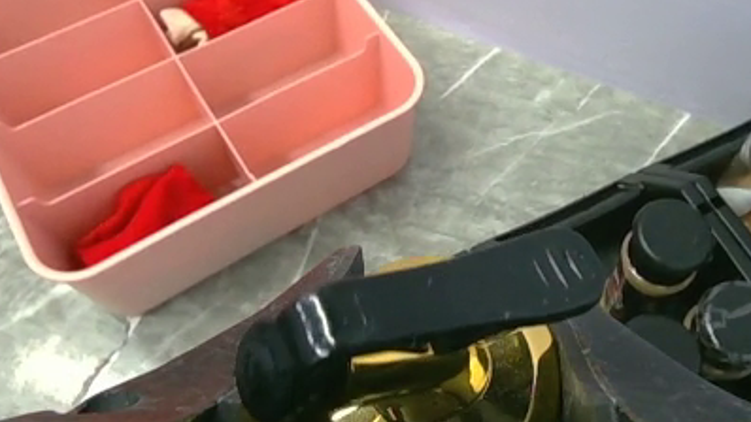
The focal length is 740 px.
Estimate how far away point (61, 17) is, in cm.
52.7
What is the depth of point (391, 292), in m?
0.081
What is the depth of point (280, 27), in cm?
49.4
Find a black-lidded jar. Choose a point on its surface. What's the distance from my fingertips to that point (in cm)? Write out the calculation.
Where the fingertips would meet: at (442, 269), depth ≈ 14.9 cm
Black-lidded jar: at (670, 245), depth ≈ 36.9 cm
Ahead = object depth - fingertip depth = 36.9 - 14.9 = 22.0 cm
Right of the fingertips ≈ 10.6 cm
Down from the fingertips ≈ 1.6 cm
Straight-line distance = √(ahead² + right² + down²) = √(22.0² + 10.6² + 1.6²) = 24.5 cm
